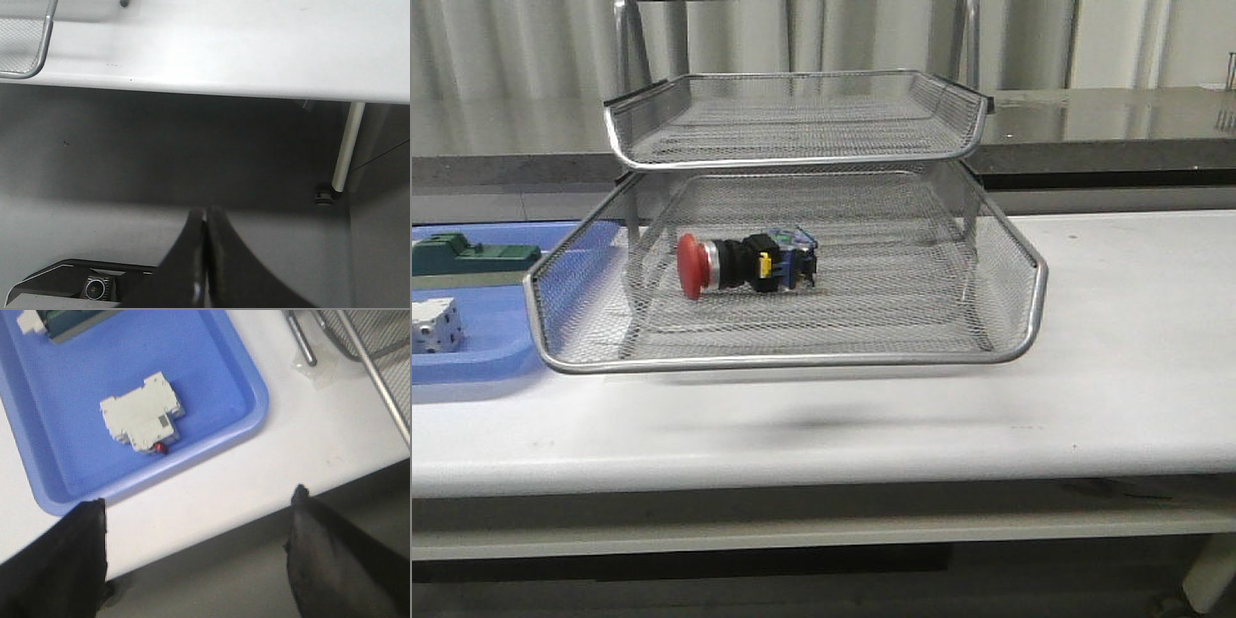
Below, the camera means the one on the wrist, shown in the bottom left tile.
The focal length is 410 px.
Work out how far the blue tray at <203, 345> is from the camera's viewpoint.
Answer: Roughly 443 millimetres from the viewpoint.
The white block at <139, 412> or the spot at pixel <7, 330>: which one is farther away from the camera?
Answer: The spot at pixel <7, 330> is more distant.
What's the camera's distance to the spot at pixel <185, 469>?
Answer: It's about 428 millimetres away.
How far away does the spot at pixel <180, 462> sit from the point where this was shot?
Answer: Close to 400 millimetres.
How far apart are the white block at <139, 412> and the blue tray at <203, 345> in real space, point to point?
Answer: They're about 107 millimetres apart.
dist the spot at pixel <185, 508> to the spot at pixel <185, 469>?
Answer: My estimate is 39 millimetres.
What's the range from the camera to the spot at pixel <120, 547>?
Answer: 429 millimetres from the camera.
